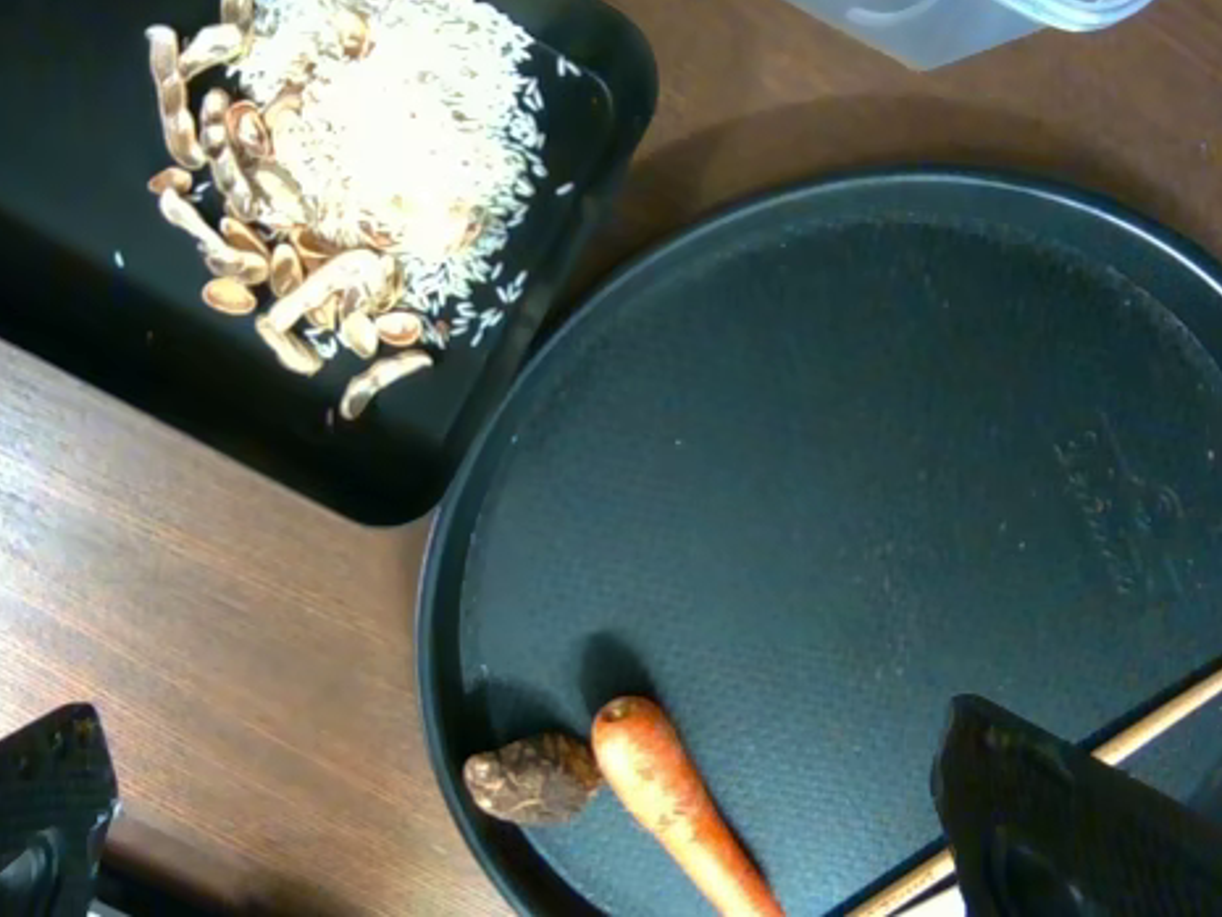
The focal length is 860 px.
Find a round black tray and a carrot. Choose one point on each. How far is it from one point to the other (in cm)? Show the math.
Round black tray: at (910, 458), depth ≈ 33.1 cm
Carrot: at (647, 768), depth ≈ 32.6 cm
Difference in the image plane ≈ 15.7 cm
Depth difference = 33.1 - 32.6 = 0.5 cm
Distance = √(difference in the image plane² + depth difference²) = √(15.7² + 0.5²) = 15.7 cm
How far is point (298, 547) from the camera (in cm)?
33.7
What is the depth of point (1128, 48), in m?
0.31
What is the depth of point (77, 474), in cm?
33.0
